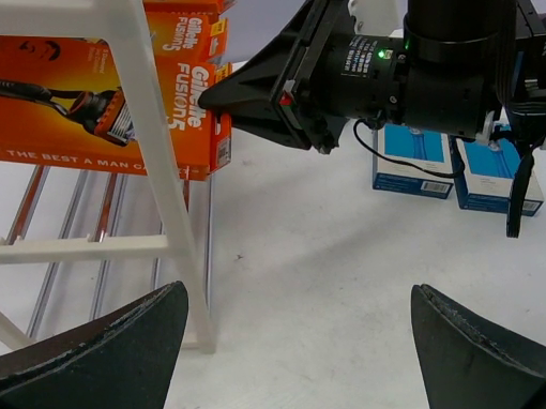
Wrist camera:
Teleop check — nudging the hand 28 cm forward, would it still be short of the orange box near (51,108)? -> No.
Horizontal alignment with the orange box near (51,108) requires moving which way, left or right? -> Left.
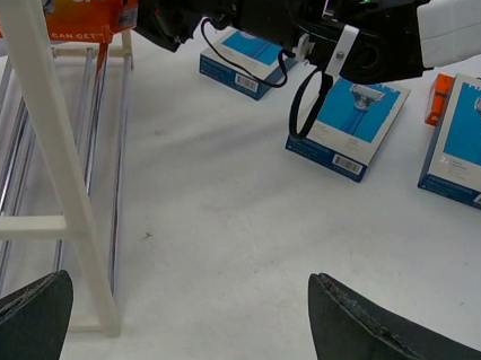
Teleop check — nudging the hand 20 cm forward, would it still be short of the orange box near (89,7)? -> Yes.
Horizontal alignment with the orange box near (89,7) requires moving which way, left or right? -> Left.
